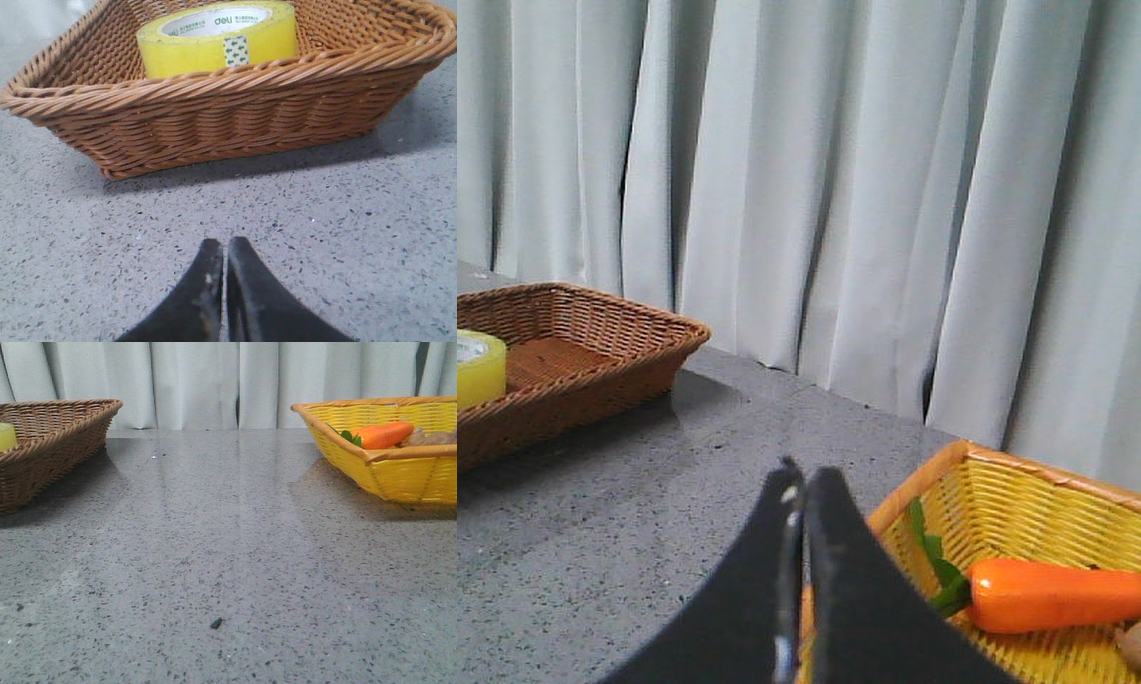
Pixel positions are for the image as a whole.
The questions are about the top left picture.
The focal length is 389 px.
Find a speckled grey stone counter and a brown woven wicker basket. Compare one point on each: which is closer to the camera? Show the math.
Speckled grey stone counter: pixel (348, 238), depth ≈ 17.8 cm
Brown woven wicker basket: pixel (206, 119), depth ≈ 20.7 cm
Depths: 17.8 < 20.7
Answer: speckled grey stone counter
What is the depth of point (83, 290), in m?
0.175
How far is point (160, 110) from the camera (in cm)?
19.4
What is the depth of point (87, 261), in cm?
19.0
